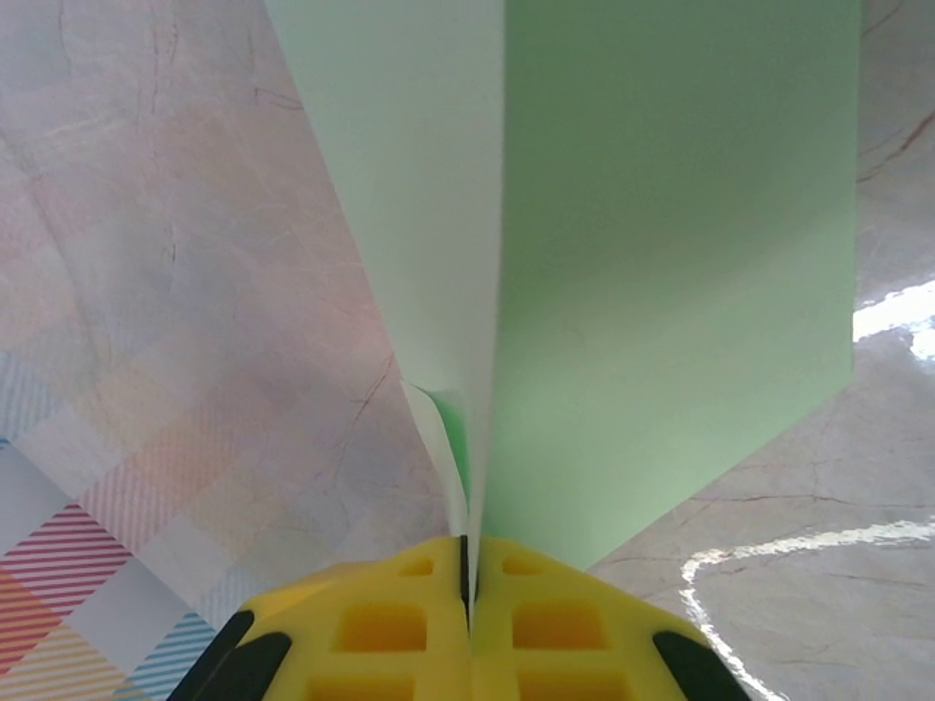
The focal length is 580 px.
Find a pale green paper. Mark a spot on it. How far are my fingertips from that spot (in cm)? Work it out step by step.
Where the fingertips would meet: pixel (469, 569), depth ≈ 9.3 cm
Pale green paper: pixel (669, 139), depth ≈ 8.6 cm
Forward = object depth - fingertip depth = 8.6 - 9.3 = -0.7 cm
Right of the fingertips ≈ 3.0 cm
Down from the fingertips ≈ -6.7 cm
Distance = √(forward² + right² + down²) = √((-0.7)² + 3.0² + (-6.7)²) = 7.4 cm
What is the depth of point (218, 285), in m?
0.18
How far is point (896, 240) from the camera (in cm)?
8.2
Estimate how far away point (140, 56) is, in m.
0.14
